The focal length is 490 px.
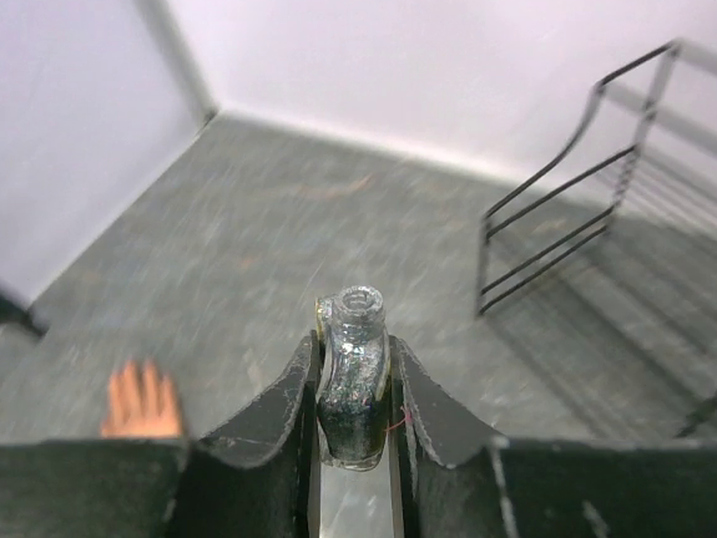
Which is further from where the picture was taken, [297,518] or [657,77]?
[657,77]

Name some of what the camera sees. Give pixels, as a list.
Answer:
- small uncapped glass bottle [352, 380]

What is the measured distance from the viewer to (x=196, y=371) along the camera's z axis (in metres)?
0.579

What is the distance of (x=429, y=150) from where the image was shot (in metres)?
0.733

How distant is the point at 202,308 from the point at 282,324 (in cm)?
11.7

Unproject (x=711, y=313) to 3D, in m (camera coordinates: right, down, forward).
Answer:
(0.376, 0.047, 0.508)

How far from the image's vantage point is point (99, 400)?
57.8cm

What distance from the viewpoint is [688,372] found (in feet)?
1.556

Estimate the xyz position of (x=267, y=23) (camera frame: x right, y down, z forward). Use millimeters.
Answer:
(-133, -360, 719)

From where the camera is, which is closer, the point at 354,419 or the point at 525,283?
the point at 354,419

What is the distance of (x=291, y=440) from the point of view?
79 mm

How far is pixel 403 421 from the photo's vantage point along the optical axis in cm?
9.5

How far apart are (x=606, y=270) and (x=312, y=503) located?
1.844 feet

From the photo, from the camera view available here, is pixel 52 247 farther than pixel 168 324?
Yes

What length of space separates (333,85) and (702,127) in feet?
1.588

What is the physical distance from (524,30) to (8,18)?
64.3cm

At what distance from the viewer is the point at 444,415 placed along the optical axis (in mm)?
90

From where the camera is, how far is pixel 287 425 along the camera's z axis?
0.085 meters
